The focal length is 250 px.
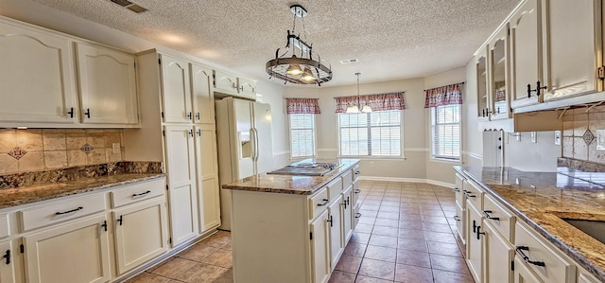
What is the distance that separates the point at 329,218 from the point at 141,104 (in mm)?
2261

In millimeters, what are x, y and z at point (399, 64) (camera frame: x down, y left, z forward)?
(-1393, -1763, 4578)

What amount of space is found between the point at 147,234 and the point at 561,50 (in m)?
3.40

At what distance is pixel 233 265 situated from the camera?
2.02 m

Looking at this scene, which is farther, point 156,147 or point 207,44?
point 207,44

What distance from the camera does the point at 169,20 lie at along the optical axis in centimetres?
260

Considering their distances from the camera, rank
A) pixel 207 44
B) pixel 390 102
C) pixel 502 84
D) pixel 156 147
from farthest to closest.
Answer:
pixel 390 102 > pixel 207 44 > pixel 156 147 > pixel 502 84

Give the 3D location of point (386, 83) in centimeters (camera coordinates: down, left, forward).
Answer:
(-139, -202, 608)

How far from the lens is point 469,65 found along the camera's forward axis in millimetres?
4551

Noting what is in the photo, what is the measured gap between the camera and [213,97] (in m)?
3.27

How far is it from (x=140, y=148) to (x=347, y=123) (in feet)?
16.0

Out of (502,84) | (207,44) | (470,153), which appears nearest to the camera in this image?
(502,84)

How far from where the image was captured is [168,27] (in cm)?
279

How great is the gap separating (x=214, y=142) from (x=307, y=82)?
1.60 metres

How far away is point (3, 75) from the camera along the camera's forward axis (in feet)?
5.89

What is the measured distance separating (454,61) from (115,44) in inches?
199

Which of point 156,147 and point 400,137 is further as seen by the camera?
point 400,137

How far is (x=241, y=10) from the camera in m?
2.43

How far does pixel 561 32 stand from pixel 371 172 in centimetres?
526

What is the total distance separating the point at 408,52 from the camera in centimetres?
387

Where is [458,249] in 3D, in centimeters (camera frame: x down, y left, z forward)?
(115, -168, 270)

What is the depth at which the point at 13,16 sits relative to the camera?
2.08 metres

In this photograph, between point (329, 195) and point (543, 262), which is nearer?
point (543, 262)
